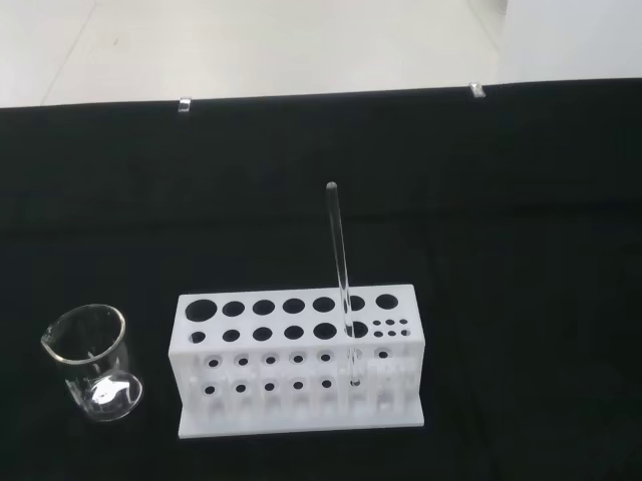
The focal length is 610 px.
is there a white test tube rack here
Yes.
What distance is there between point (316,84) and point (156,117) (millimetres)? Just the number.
1601
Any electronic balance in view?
No.
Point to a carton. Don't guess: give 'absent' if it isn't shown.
absent
